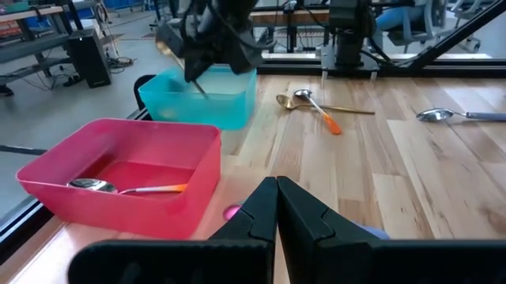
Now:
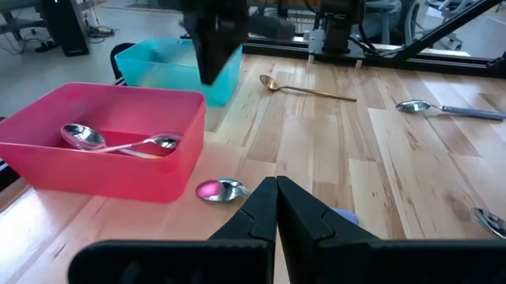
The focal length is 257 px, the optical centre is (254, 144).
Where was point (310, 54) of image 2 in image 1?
[323, 70]
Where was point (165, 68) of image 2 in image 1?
[185, 96]
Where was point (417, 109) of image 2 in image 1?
[439, 117]
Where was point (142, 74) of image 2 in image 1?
[164, 104]
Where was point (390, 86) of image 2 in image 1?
[408, 96]
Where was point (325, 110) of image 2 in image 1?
[343, 125]
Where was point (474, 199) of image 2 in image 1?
out of view
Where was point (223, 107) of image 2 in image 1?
[242, 130]
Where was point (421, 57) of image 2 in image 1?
[437, 64]
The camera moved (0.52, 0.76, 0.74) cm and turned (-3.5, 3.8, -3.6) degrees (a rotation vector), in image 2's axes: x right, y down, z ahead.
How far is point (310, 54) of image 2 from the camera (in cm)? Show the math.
In image 1: (323, 70)
Lens distortion: small
With the camera's turn undone = (323, 70) rotated by (3.5, -3.8, 3.6) degrees = (311, 58)
Shift in y = 58 - 54 = 4 px, too small to triangulate
Depth ≈ 58.0 cm
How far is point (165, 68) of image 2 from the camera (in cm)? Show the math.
In image 1: (185, 96)
Lens distortion: small
With the camera's turn undone = (185, 96) rotated by (3.5, -3.8, 3.6) degrees = (169, 73)
Shift in y = 73 - 68 = 5 px, too small to triangulate
Depth ≈ 39.0 cm
